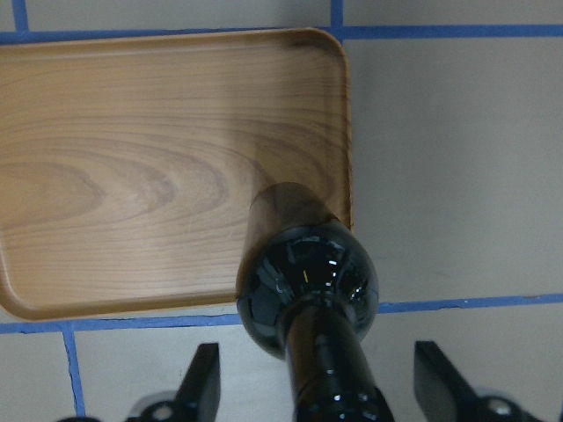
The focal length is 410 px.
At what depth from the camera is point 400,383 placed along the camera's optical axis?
1.311 ft

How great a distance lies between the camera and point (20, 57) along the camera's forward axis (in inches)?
12.28

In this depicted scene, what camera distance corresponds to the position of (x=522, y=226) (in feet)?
1.221

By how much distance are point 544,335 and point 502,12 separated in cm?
30.3

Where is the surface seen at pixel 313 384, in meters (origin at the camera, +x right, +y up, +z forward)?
(0.009, -0.054, 0.125)

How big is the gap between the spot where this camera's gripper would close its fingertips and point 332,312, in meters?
0.019

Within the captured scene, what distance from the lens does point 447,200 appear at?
36.2 centimetres

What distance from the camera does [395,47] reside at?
0.330m

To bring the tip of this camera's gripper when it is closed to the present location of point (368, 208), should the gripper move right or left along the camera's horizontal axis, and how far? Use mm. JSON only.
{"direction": "right", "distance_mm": 61}

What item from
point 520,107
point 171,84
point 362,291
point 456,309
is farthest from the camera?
point 456,309

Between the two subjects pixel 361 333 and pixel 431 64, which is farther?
pixel 431 64

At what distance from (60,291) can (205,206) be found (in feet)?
0.489

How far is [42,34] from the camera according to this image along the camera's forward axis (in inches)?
12.27

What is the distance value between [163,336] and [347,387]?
290mm

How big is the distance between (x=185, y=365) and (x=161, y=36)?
0.287 m

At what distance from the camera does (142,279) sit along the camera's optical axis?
0.357 metres

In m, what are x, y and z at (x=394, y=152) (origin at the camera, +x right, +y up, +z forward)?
(0.094, 0.050, 0.349)

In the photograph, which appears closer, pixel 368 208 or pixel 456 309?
pixel 368 208

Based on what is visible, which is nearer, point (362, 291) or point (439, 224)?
point (362, 291)

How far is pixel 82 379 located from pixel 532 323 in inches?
17.02

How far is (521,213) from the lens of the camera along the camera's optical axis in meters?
0.369

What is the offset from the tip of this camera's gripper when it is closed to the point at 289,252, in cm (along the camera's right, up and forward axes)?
(-1.0, 3.9, 2.5)

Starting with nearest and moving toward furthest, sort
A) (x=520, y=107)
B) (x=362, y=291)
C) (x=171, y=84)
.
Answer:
(x=362, y=291), (x=171, y=84), (x=520, y=107)

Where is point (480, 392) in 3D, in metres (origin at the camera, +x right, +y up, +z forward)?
(0.197, -0.184, 0.409)

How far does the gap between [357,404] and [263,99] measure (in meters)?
0.262

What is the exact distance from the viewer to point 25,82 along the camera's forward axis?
316mm

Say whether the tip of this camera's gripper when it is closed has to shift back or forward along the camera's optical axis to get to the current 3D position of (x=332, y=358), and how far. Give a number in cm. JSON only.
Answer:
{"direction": "back", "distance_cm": 2.7}
